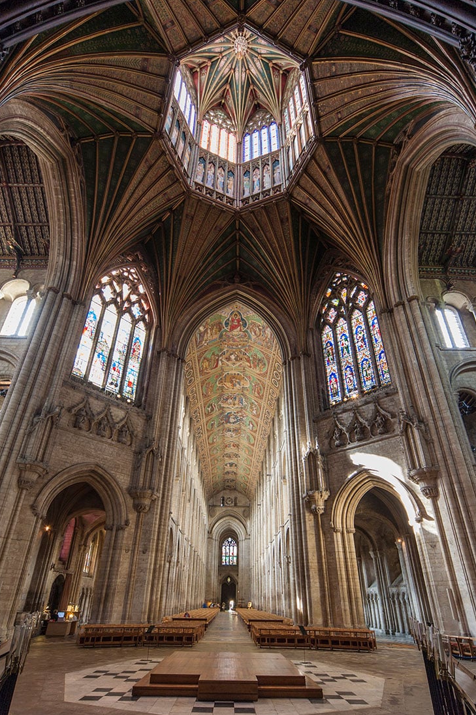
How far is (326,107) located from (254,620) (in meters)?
20.7

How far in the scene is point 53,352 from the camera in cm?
1458

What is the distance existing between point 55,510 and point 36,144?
15620 millimetres

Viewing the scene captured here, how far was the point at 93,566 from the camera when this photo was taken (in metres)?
27.0

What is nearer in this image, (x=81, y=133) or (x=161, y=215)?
(x=81, y=133)

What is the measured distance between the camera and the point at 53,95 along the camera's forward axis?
14.2 m

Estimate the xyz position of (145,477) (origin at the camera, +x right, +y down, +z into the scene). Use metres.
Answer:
(-3.74, 4.83, 16.28)

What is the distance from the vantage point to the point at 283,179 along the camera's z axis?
2011 cm

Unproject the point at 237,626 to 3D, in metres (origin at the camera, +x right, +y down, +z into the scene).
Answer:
(-0.04, 15.02, 22.60)

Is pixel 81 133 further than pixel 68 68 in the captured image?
Yes

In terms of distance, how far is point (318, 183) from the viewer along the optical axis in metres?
18.3

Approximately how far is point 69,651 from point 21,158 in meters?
17.1

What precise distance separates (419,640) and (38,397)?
41.6ft

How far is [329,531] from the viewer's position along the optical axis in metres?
15.7

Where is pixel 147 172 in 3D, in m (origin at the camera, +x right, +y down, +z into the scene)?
(-4.07, -8.31, 18.00)

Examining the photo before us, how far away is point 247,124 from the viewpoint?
25.1 m

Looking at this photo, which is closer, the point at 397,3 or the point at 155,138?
the point at 397,3

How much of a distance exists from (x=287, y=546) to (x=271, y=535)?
8.66m

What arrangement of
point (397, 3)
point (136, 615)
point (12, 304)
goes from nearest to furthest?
point (397, 3), point (136, 615), point (12, 304)

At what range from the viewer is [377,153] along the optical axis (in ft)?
55.9

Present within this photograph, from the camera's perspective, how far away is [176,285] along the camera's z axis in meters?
21.1

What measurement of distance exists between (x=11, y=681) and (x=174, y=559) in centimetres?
2279

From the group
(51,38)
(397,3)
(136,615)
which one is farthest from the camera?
(136,615)
